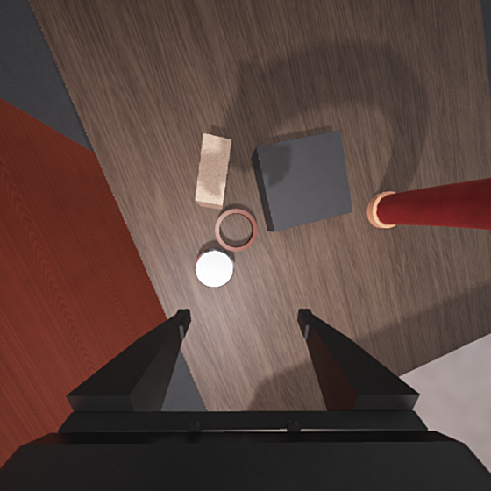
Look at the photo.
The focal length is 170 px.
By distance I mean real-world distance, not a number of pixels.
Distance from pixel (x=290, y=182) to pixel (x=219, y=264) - 22cm
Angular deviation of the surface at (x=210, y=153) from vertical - 90 degrees
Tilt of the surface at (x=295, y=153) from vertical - 90 degrees
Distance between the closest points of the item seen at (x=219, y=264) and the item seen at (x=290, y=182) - 10cm
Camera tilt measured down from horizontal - 80 degrees
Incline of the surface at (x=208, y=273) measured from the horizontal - 0 degrees
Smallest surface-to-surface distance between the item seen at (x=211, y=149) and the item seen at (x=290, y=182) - 5cm
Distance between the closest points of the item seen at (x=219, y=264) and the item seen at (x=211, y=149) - 9cm
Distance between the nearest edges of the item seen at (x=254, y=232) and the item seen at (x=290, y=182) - 3cm
